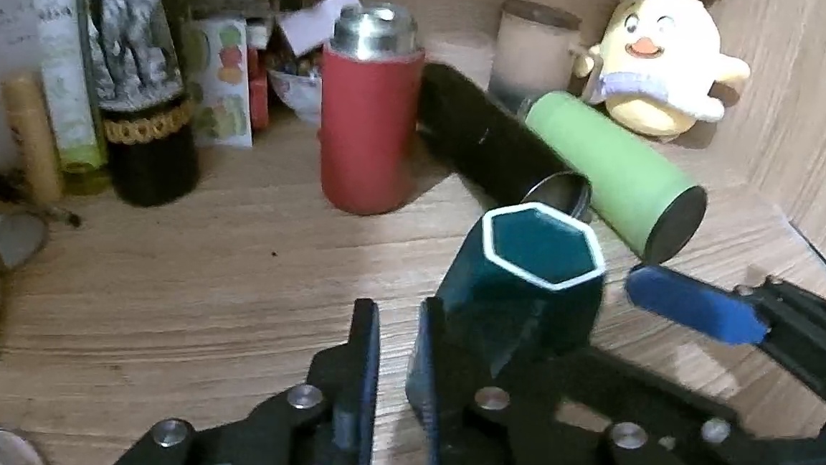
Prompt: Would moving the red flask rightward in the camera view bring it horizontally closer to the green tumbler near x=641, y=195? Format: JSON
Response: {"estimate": "yes"}

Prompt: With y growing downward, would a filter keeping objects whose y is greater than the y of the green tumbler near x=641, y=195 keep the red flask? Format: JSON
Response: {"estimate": "no"}

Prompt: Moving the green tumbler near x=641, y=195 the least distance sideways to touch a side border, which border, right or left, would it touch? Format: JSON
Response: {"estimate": "right"}

